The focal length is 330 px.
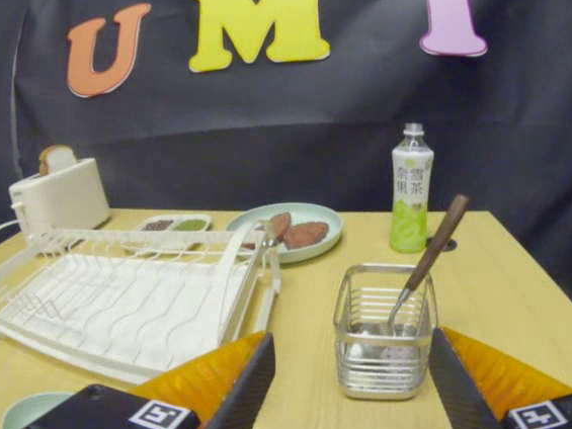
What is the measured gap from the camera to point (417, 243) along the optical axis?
46.2cm

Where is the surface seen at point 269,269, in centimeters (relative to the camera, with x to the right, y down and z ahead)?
(-2.5, 8.9, 45.7)

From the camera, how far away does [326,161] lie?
728 millimetres

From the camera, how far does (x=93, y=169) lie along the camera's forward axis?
25.60 inches

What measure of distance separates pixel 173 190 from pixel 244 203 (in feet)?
0.67

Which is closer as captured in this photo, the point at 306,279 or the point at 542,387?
the point at 542,387

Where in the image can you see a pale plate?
[33, 411]

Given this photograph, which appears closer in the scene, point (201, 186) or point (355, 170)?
point (355, 170)

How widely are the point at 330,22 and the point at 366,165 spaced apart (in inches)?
15.49

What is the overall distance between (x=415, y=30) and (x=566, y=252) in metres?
0.80

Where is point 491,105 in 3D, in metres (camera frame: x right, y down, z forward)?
(0.451, -0.288, 0.591)

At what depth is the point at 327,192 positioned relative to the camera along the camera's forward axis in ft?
2.48

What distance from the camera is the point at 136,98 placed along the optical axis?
29.75 inches

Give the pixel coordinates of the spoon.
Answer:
[430, 251]

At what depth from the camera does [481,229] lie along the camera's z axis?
1.780ft

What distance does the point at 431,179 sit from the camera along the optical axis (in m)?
0.69

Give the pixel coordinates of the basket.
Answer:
(378, 335)

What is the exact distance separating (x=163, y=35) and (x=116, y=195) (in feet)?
1.71

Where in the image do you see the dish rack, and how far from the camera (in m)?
[114,296], 0.393 m

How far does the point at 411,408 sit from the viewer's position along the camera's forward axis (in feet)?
0.71

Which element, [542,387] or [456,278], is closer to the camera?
[542,387]
